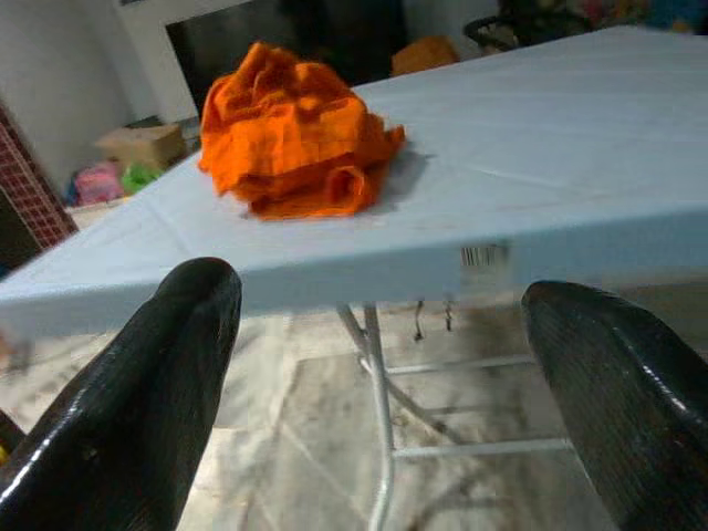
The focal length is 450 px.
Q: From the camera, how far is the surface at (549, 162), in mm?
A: 332
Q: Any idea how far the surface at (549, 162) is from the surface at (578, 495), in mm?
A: 760
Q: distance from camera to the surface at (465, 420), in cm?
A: 103.2
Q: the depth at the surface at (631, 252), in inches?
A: 10.2
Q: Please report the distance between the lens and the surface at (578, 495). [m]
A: 0.833
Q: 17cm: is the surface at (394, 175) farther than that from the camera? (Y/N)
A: Y
